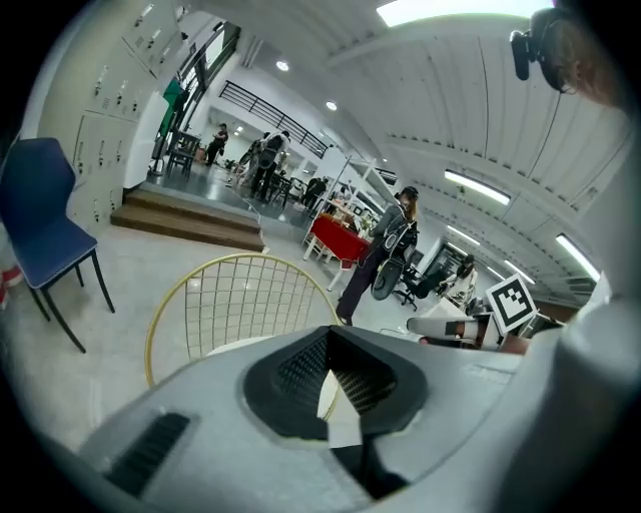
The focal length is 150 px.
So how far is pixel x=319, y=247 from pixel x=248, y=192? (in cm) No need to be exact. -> approximately 229 cm
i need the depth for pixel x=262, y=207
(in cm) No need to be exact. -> approximately 278 cm
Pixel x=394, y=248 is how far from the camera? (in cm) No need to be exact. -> approximately 147 cm
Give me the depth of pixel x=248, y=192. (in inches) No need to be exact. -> approximately 130 in
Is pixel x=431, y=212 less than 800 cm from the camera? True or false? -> true
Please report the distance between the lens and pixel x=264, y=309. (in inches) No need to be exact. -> approximately 46 in
